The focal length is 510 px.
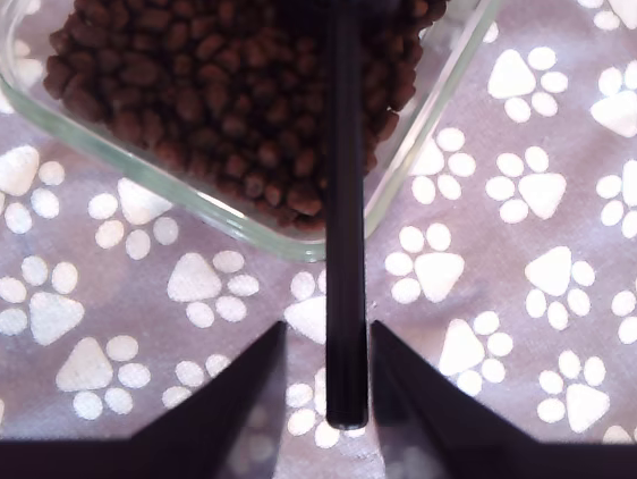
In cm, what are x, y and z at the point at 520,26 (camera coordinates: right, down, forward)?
(8.4, -8.8, 21.2)

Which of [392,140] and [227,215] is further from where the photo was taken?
[392,140]

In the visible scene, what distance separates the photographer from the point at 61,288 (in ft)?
0.63

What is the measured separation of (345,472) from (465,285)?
0.09 m

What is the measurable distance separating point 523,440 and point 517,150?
0.16m

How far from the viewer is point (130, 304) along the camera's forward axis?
195 millimetres

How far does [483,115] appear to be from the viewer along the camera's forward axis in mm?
210

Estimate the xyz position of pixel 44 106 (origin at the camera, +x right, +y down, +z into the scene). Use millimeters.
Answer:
(-72, -35, 135)

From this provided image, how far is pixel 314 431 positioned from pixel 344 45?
0.14 m

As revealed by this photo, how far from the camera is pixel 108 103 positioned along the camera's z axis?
0.15 m

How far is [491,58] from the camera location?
210 mm

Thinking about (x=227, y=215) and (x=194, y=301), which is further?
(x=194, y=301)

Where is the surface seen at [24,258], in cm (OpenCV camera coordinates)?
(-10.9, 0.7, 19.2)

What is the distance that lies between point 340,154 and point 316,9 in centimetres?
5.3

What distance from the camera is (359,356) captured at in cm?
11.3

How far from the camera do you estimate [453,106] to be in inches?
8.22

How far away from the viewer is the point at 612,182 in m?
0.21

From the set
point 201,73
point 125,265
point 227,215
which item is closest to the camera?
point 227,215

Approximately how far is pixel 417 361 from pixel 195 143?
0.303 ft

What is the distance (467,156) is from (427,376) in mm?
131

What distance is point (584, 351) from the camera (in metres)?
0.21

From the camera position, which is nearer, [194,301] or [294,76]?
[294,76]

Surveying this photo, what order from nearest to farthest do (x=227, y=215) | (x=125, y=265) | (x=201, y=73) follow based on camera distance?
1. (x=227, y=215)
2. (x=201, y=73)
3. (x=125, y=265)
